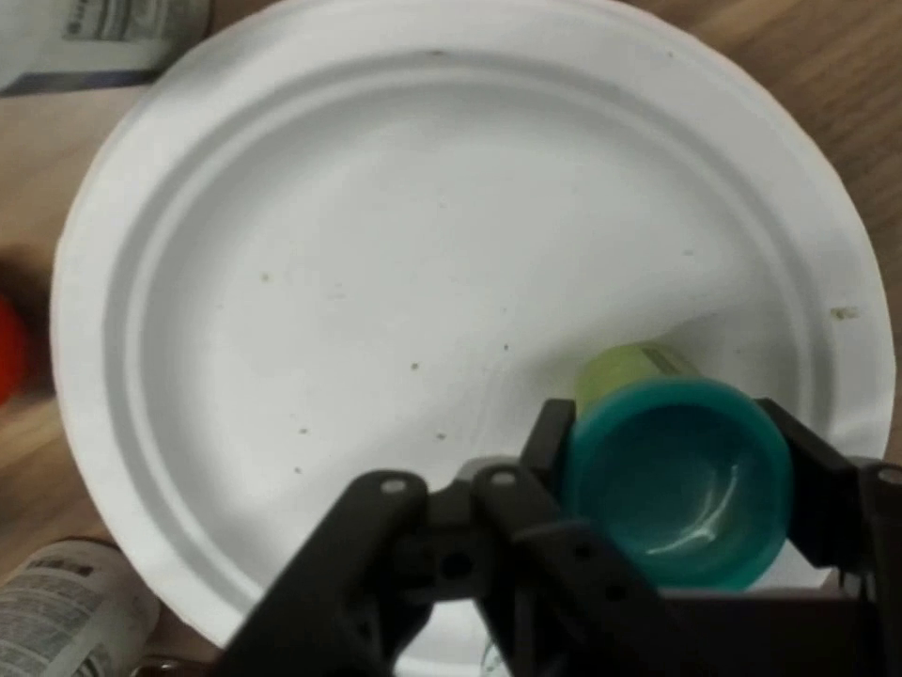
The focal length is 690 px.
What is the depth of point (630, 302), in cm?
18.5
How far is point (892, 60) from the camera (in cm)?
16.1
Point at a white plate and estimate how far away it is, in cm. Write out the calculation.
Location: (351, 236)
Endpoints: (55, 379), (826, 158)
Size in pixels = sqrt((826 - 55)^2 + (379 - 158)^2) = 802 px
Physical size ≈ 19.8 cm
Depth = focal length * physical size / size in pixels = 690 * 19.8 / 802 = 17.0 cm
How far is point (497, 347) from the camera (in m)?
0.192
